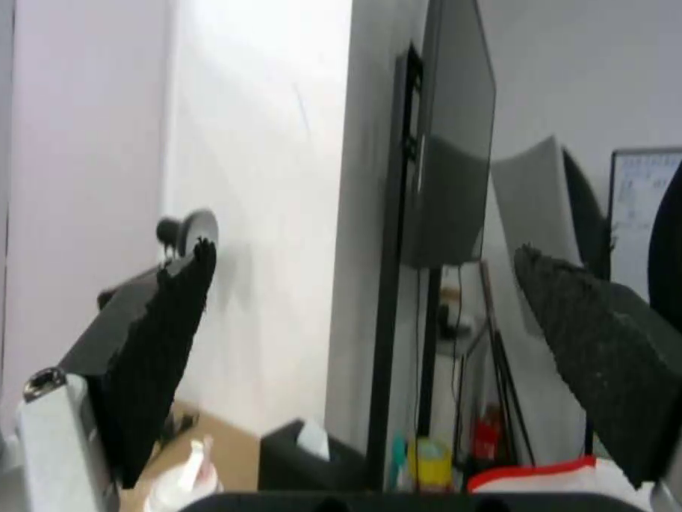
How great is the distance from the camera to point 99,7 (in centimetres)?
108.7

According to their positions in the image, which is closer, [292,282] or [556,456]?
[292,282]

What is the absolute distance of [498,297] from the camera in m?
2.918

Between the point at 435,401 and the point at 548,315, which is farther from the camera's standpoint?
the point at 435,401

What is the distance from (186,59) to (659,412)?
1.307m

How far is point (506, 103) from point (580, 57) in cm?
55.2

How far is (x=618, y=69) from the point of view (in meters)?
2.663

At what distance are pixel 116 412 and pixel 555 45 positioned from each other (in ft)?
11.662

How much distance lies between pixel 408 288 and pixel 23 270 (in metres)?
1.203

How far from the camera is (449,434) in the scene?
6.180 ft

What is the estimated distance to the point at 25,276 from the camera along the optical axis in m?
1.065

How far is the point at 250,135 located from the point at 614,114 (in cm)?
285.9

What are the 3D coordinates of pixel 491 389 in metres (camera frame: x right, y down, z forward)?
(1.199, 0.802, 2.897)

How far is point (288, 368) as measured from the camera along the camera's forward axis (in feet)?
3.161

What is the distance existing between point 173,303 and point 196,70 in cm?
119.6

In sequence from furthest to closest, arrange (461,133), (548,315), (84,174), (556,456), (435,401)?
1. (556,456)
2. (435,401)
3. (84,174)
4. (461,133)
5. (548,315)

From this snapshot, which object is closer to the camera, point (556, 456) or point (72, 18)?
point (72, 18)

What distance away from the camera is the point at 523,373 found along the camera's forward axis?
2.843 meters

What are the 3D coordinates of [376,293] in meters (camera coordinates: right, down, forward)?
(0.105, 0.084, 1.095)

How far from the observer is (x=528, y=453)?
2.755 meters

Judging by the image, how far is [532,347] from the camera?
2798mm

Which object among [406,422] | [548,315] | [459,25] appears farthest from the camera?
[406,422]

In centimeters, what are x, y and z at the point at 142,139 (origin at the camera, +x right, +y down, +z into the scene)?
(-65.8, -29.0, 118.4)
